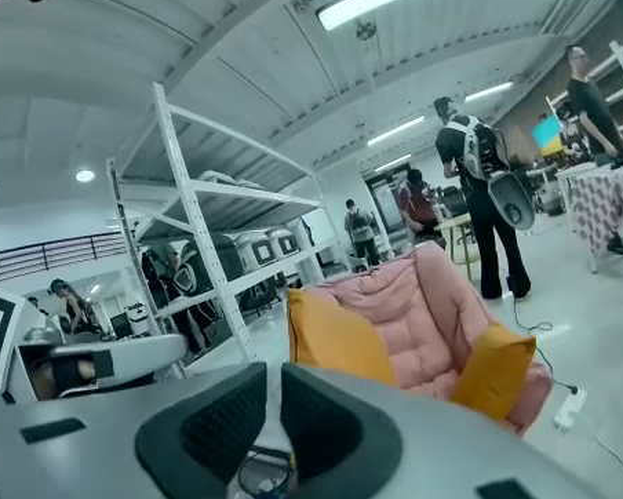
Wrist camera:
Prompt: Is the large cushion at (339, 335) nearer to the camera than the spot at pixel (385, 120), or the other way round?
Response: large cushion at (339, 335)

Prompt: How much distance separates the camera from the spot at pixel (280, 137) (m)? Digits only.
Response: 3.065

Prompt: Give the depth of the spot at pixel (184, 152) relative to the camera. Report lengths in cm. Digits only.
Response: 103.5

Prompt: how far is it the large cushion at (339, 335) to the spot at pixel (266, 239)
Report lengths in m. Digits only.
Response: 0.964

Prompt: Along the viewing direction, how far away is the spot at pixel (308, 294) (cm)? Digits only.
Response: 67.6

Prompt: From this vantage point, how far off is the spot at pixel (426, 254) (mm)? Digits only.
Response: 872

